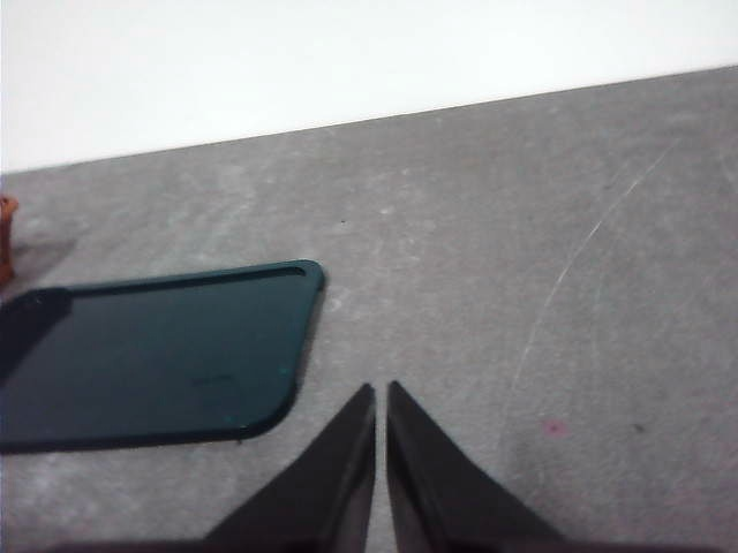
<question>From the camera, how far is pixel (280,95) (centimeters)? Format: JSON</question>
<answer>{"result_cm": 67.9}</answer>
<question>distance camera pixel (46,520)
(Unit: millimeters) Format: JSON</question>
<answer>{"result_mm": 251}</answer>
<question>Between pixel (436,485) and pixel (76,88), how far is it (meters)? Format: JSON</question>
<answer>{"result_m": 0.786}</answer>
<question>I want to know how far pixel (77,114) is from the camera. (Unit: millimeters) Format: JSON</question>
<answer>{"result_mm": 709}</answer>
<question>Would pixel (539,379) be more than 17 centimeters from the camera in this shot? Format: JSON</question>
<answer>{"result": true}</answer>
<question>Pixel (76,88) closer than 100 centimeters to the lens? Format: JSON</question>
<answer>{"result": true}</answer>
